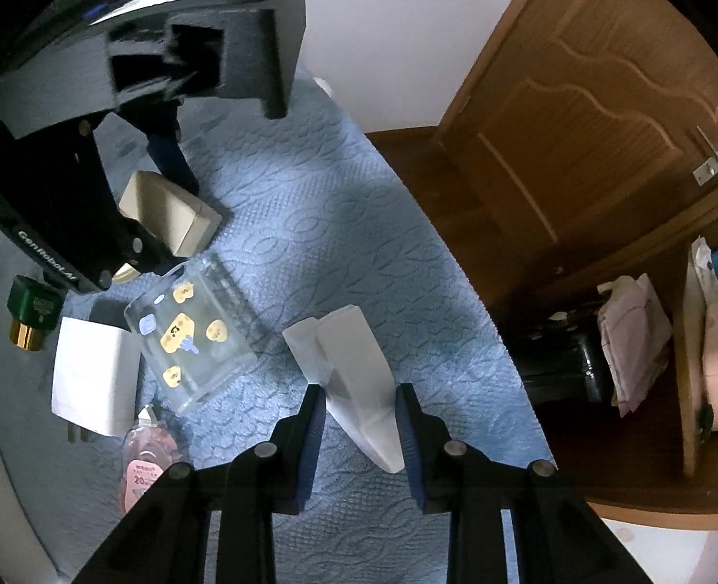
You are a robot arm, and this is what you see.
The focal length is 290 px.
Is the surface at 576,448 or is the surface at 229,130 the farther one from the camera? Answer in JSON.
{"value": "surface at 576,448"}
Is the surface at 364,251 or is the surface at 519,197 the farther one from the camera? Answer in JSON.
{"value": "surface at 519,197"}
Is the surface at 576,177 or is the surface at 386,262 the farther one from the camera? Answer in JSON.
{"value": "surface at 576,177"}
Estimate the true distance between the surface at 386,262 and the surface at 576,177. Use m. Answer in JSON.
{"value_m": 0.943}
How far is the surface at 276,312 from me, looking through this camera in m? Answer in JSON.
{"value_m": 0.150}
